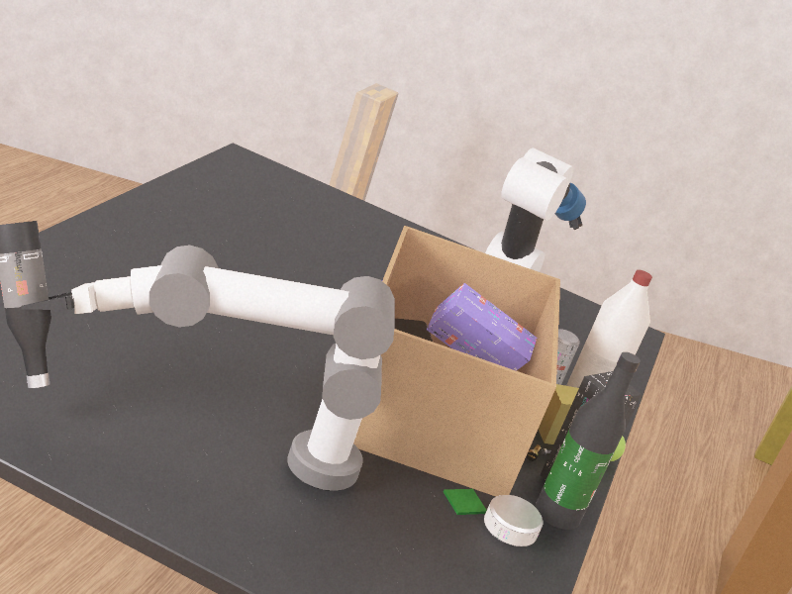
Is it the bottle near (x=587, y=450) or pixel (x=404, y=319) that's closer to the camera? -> The bottle near (x=587, y=450)
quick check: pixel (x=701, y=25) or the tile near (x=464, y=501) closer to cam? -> The tile near (x=464, y=501)
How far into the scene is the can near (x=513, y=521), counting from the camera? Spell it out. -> One hundred sixty-six centimetres
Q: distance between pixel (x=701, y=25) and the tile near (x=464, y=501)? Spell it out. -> Two hundred ninety-seven centimetres
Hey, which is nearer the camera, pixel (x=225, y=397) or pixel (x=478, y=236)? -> Pixel (x=225, y=397)
